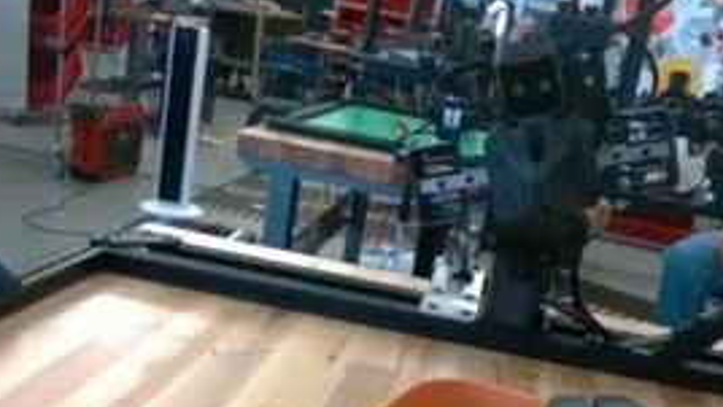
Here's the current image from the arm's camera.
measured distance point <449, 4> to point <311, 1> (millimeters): 1071
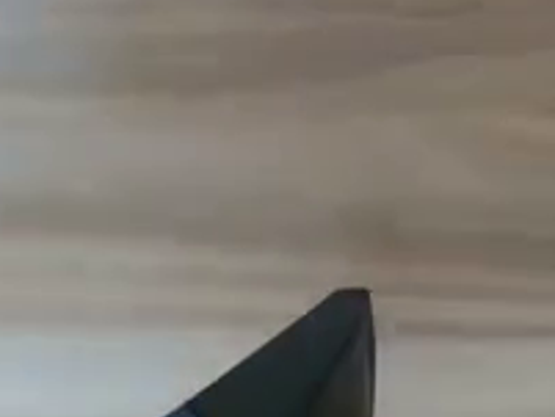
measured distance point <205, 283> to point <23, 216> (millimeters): 25
